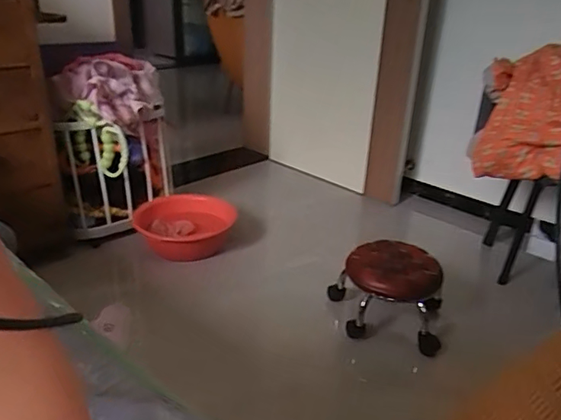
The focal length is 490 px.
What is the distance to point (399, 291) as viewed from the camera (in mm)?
1299

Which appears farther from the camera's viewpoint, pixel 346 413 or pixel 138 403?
pixel 346 413

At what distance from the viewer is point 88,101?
1.704 meters

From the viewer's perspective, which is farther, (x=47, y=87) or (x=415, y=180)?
(x=415, y=180)

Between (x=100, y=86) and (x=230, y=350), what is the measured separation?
1.029m

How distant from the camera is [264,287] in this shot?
1743mm

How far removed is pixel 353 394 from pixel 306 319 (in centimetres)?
27.8

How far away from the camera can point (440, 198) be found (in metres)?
2.234

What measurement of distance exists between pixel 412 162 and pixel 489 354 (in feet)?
3.713

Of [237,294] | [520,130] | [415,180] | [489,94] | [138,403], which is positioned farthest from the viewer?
[415,180]

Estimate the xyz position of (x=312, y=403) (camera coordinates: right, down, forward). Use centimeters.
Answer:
(10.0, 61.2, 153.5)

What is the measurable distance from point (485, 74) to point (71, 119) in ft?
4.506

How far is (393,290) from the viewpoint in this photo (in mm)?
1298

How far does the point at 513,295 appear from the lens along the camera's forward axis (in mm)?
1620

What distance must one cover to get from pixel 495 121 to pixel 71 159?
4.707ft

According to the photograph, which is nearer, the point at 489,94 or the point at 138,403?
the point at 138,403

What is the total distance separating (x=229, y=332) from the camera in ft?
5.588

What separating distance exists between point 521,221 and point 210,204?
1262 mm

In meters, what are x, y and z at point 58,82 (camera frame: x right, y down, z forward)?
(-0.765, -0.440, 1.723)

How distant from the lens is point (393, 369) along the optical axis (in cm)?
142.6

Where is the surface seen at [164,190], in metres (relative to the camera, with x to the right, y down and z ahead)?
(-0.490, -0.082, 2.090)

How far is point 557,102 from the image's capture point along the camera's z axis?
1.282 metres

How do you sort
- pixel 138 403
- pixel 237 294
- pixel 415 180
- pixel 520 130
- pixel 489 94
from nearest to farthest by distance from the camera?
pixel 138 403 < pixel 520 130 < pixel 489 94 < pixel 237 294 < pixel 415 180
